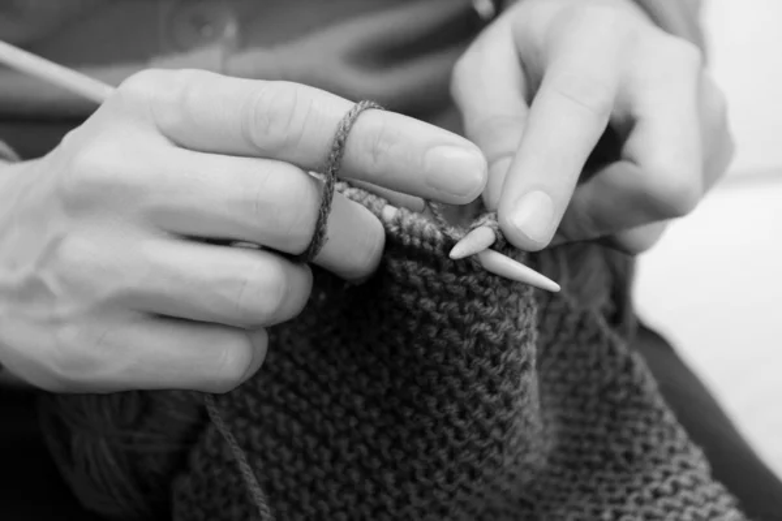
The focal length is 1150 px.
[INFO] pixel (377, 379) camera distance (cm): 29.8
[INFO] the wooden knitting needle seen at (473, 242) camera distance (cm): 25.9
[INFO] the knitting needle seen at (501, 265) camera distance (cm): 26.1
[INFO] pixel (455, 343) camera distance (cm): 28.0
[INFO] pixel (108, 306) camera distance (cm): 26.3
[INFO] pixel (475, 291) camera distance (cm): 27.2
